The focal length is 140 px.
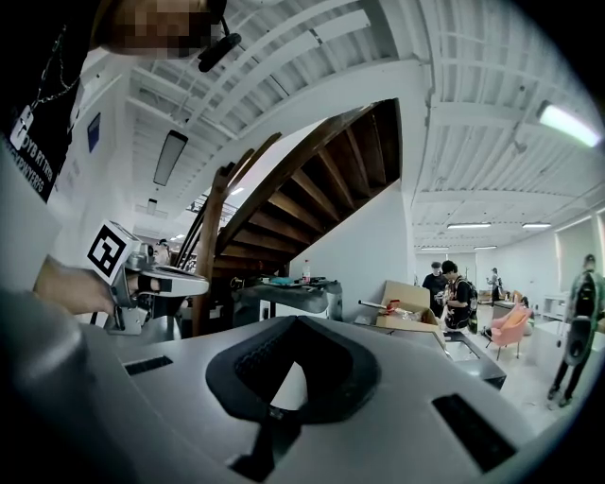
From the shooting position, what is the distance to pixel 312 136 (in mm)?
945

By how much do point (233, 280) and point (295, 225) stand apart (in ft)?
3.656

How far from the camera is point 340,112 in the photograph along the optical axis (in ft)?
2.728

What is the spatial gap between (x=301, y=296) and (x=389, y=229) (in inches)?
62.56

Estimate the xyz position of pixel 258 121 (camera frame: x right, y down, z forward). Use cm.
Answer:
(-35.5, -103.0, 95.5)

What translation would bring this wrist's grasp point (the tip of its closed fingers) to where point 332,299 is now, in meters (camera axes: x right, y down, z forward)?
(0.347, 0.545, 1.353)

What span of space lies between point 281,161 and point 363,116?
30.57 inches

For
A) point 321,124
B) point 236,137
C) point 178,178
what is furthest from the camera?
point 178,178

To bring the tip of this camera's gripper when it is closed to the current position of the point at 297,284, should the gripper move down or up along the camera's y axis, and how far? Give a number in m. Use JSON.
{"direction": "down", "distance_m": 0.258}

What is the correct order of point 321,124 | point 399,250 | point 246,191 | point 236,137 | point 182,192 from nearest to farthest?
point 321,124 → point 236,137 → point 246,191 → point 399,250 → point 182,192

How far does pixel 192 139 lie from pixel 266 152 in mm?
987

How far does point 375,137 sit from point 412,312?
1.878 m

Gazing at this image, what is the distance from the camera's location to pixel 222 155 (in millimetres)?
1428

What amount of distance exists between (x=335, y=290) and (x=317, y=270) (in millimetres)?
647

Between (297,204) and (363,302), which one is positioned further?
(297,204)

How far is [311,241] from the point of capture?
7.201 feet

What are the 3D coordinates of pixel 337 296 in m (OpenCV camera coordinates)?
(0.424, 0.600, 1.543)

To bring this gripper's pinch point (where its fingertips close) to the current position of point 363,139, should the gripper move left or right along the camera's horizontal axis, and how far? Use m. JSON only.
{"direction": "right", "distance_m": 0.591}

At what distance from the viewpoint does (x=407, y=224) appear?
5.712 feet

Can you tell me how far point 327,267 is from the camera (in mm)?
2086

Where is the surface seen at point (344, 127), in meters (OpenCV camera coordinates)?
(0.316, -0.843, 0.836)

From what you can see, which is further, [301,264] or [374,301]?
[301,264]

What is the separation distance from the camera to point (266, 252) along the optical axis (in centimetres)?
200.4

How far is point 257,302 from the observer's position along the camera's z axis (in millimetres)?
871

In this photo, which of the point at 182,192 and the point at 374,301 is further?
the point at 182,192

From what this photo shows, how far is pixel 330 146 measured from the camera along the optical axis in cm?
106.9

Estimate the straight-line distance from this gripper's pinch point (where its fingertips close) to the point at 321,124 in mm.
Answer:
1292
